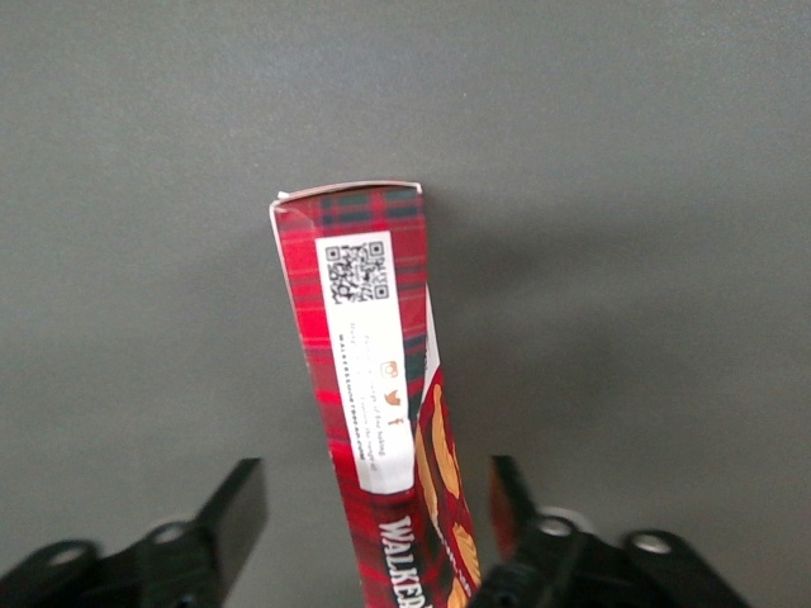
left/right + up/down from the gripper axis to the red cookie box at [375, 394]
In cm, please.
Right: 0.3 centimetres, up: 3.5 centimetres.
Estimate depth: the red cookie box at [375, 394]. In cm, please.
13.2 centimetres.
